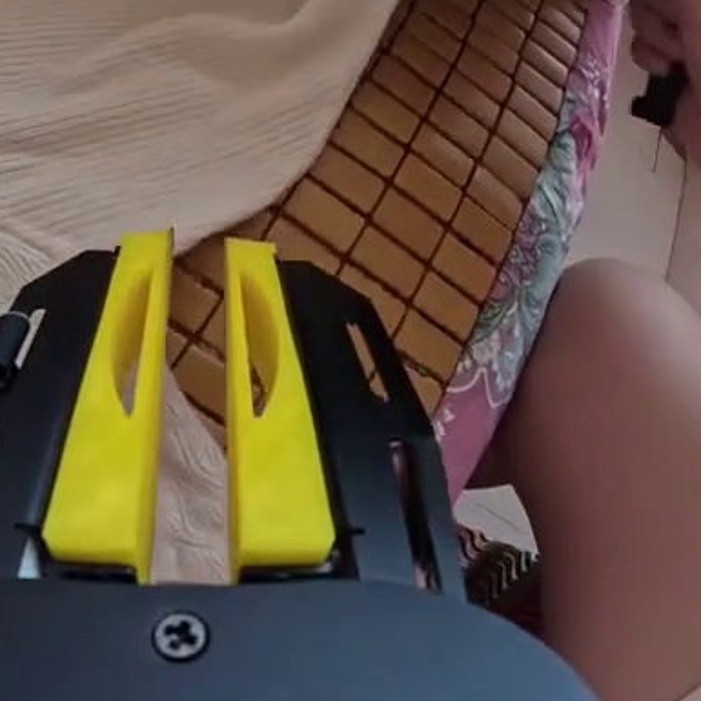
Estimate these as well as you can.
Along the camera's viewing axis, the surface at <363, 235> is 28 cm out.
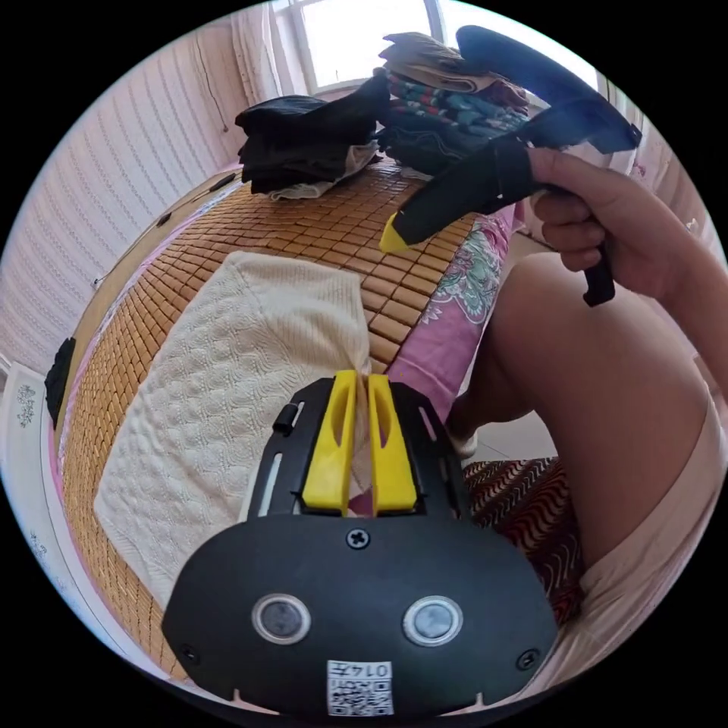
Along the camera's viewing axis, the surface at <189, 277> is 41 cm out.
